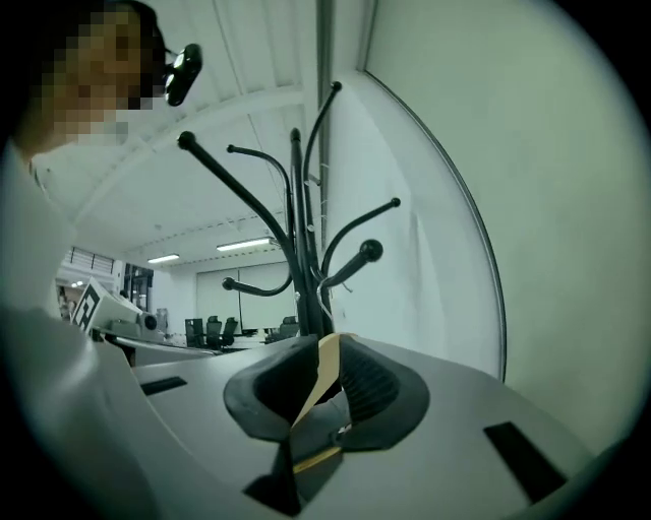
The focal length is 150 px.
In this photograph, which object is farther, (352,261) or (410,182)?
(410,182)

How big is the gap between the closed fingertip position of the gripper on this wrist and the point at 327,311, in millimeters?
119

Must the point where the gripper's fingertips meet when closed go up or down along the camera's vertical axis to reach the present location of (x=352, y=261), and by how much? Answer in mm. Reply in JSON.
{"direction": "up", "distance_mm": 52}

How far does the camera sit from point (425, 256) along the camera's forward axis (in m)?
0.294

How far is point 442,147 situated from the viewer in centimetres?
33.2

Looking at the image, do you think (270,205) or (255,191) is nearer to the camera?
(255,191)

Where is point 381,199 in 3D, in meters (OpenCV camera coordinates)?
(0.177, -0.197, 0.463)

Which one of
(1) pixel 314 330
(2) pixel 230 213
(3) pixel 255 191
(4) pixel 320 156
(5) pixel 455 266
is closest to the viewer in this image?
(1) pixel 314 330

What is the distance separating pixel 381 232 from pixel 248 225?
8.948 ft

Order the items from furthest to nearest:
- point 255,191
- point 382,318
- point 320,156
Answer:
point 255,191
point 320,156
point 382,318

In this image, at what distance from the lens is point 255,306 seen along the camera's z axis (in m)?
4.048

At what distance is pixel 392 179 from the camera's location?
375mm

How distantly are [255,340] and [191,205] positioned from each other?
368.3cm

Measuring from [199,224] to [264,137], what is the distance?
228.0 cm

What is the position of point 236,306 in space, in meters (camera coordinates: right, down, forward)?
(-2.639, 1.338, 3.993)

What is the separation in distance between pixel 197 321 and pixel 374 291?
199.04 inches

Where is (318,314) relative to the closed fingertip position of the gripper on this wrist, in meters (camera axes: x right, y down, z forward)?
(-0.005, 0.025, 0.108)

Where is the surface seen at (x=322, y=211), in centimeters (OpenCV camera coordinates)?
(-7.2, -80.0, 245.6)

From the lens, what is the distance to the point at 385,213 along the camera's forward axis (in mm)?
460

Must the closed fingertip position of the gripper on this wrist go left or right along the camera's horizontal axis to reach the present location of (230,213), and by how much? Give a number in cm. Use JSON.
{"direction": "left", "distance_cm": 168.2}

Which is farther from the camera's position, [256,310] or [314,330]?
[256,310]

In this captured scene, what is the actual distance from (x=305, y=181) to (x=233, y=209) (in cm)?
262.7

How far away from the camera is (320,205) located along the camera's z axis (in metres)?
2.280

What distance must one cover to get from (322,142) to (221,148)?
105.8 cm

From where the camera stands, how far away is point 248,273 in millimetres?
4233

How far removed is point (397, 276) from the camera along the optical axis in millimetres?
433

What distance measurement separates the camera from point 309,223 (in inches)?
9.30
